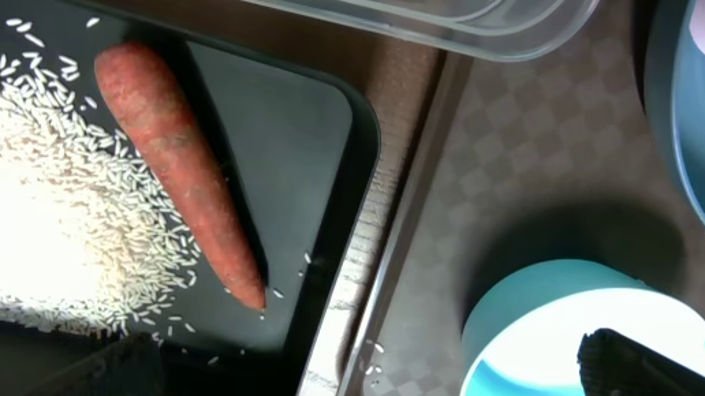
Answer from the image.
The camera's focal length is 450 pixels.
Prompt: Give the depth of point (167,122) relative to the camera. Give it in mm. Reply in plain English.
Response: The distance from the camera to point (167,122) is 173 mm.

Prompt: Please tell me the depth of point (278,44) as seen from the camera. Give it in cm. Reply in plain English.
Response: Measured from the camera, point (278,44) is 18.7 cm away.

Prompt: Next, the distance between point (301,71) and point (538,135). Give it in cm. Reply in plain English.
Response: Point (538,135) lies at a distance from point (301,71) of about 11.0 cm.

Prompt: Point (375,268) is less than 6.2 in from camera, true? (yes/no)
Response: no

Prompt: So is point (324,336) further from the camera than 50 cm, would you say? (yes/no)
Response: no

